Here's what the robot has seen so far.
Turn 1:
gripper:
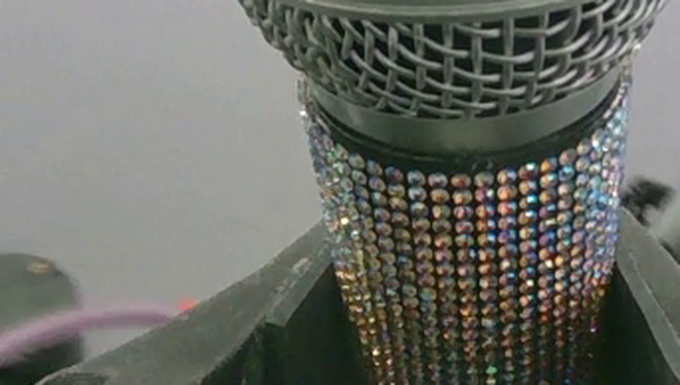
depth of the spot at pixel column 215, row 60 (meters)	0.64
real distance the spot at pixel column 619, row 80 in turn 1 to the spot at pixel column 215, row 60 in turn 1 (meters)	0.57
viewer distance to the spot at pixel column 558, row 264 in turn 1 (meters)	0.09
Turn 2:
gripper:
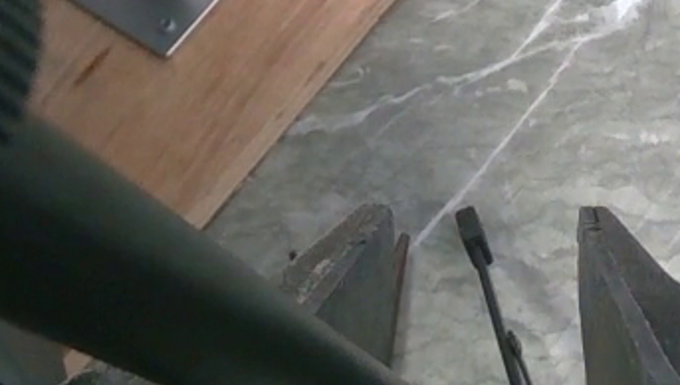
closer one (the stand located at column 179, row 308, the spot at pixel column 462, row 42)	stand located at column 179, row 308
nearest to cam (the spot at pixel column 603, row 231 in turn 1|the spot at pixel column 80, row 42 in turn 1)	spot at pixel column 603, row 231 in turn 1
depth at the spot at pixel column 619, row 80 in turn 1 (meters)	0.08
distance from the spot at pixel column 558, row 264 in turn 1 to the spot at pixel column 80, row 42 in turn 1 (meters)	0.56
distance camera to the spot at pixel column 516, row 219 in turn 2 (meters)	0.32
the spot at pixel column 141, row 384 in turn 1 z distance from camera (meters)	0.08
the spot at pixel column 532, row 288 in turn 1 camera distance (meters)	0.09
